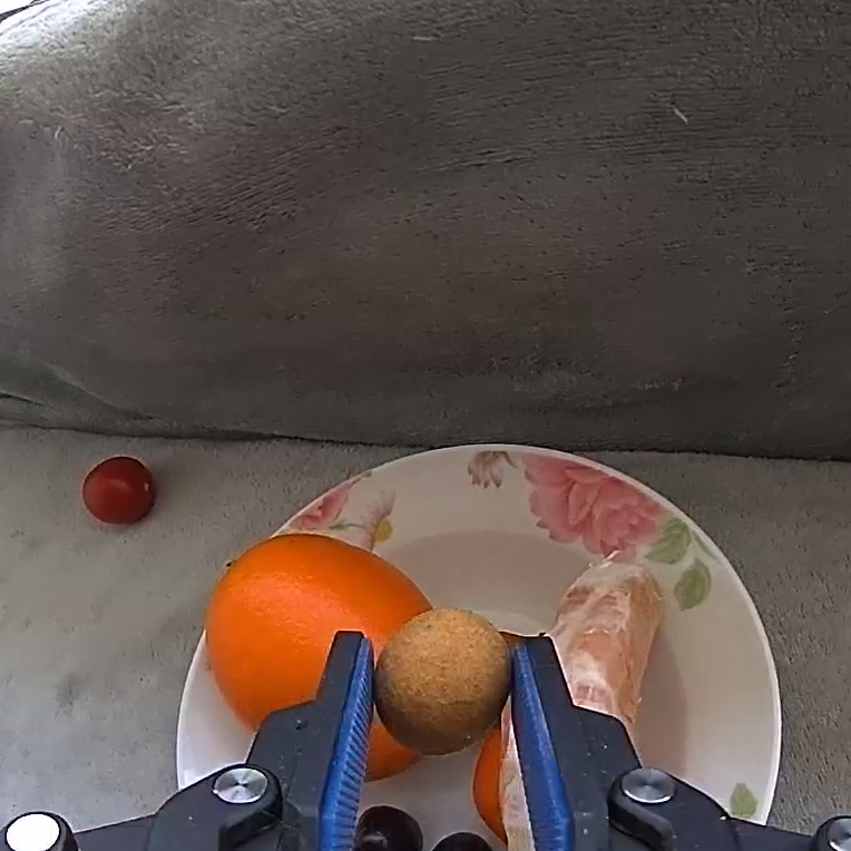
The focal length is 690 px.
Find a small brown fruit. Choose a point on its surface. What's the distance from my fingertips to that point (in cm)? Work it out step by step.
Where the fingertips would meet: pixel (439, 670), depth ≈ 12.9 cm
Small brown fruit: pixel (444, 665), depth ≈ 11.2 cm
Ahead = object depth − fingertip depth = 11.2 − 12.9 = -1.7 cm
Right of the fingertips ≈ 0.1 cm
Down from the fingertips ≈ -0.6 cm
Straight-line distance = √(ahead² + right² + down²) = √((-1.7)² + 0.1² + (-0.6)²) = 1.8 cm
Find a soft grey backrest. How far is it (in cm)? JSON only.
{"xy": [766, 143], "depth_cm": 12.0}
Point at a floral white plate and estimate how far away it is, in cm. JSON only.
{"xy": [488, 529], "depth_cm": 22.0}
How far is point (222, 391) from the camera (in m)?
0.26
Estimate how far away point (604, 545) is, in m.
0.20
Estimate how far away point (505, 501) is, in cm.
21.8
